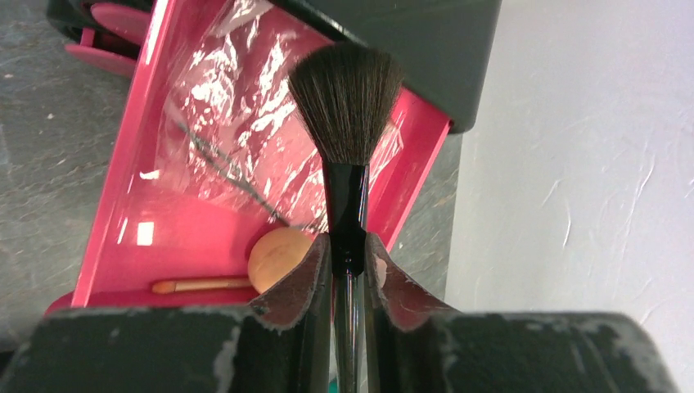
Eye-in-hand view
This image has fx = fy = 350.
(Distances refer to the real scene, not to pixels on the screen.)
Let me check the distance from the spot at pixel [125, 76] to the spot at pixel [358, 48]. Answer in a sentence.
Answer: As the crow flies, the spot at pixel [125, 76] to the spot at pixel [358, 48] is 19.3 cm.
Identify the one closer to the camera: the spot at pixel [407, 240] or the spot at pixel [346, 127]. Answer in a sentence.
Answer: Of the spot at pixel [346, 127] and the spot at pixel [407, 240], the one nearer the lens is the spot at pixel [346, 127].
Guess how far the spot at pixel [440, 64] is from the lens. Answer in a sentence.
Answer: In this image, the depth of the spot at pixel [440, 64] is roughly 16.7 cm.
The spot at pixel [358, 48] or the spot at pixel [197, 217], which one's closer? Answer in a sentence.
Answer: Between the spot at pixel [358, 48] and the spot at pixel [197, 217], the nearer to the camera turns out to be the spot at pixel [358, 48].
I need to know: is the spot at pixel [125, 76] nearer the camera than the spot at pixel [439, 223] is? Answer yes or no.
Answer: yes
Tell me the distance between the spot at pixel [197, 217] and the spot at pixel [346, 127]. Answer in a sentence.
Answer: Measured point to point, the spot at pixel [197, 217] and the spot at pixel [346, 127] are 9.5 cm apart.
